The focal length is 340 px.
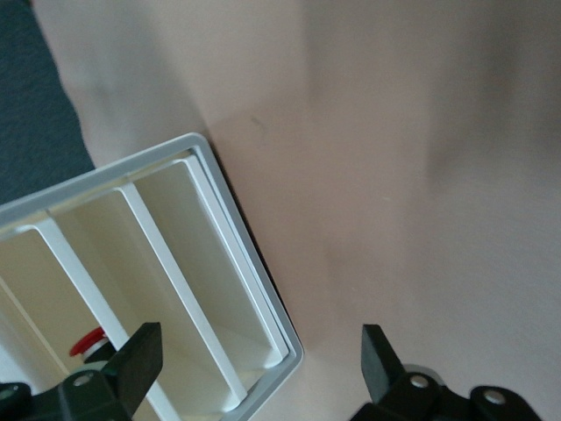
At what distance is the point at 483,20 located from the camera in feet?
0.475

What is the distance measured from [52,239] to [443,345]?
29.8cm

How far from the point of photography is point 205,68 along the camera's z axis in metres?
0.293

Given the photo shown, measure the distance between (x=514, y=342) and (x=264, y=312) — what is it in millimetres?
241

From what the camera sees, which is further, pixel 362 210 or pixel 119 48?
pixel 119 48

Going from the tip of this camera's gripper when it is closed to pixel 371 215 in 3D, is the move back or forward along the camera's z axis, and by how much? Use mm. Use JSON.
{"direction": "forward", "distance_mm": 72}

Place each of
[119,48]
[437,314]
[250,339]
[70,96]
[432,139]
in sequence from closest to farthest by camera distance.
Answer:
1. [432,139]
2. [437,314]
3. [119,48]
4. [250,339]
5. [70,96]

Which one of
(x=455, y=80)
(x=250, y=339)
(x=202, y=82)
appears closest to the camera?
(x=455, y=80)

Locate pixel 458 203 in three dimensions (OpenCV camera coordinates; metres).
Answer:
(0.098, -0.006, 0.189)

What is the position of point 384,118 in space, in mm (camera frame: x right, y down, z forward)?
(59, -56, 198)

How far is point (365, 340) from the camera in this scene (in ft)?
0.475

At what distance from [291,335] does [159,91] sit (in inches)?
12.23

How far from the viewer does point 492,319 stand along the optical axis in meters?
0.206

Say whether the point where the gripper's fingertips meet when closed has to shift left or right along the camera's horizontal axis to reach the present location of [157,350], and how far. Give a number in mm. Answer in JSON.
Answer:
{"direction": "left", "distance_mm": 44}

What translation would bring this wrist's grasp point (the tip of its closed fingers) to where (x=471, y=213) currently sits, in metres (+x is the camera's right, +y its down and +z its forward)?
(0.114, -0.063, 0.022)

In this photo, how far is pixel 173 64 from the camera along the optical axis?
32.5 centimetres

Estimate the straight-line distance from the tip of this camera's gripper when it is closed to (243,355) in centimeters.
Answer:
29.8

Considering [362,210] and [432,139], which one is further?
[362,210]

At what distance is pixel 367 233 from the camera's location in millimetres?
247

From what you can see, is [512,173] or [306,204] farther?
[306,204]

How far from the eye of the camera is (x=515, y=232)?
174 mm

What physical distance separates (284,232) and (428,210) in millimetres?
147

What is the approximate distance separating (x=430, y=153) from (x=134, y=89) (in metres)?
0.358

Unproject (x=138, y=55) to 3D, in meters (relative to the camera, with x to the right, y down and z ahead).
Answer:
(-0.157, -0.171, 0.364)

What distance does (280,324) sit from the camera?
1.272 feet

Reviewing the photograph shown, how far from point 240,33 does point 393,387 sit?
242 mm

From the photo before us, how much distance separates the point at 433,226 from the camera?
8.14 inches
